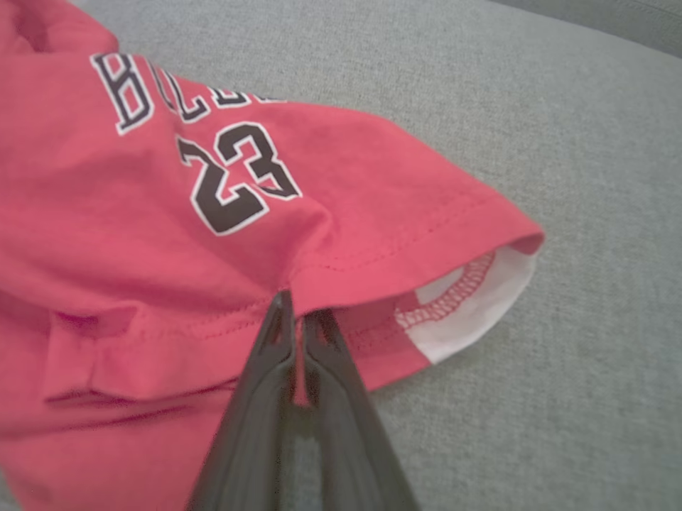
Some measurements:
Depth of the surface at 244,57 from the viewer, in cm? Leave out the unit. 14.4
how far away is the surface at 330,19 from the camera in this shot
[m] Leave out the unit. 0.165
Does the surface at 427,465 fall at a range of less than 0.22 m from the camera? Yes.
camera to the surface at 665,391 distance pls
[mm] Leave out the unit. 107
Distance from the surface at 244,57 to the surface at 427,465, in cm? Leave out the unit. 16.0
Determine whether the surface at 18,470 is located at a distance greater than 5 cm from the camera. Yes.
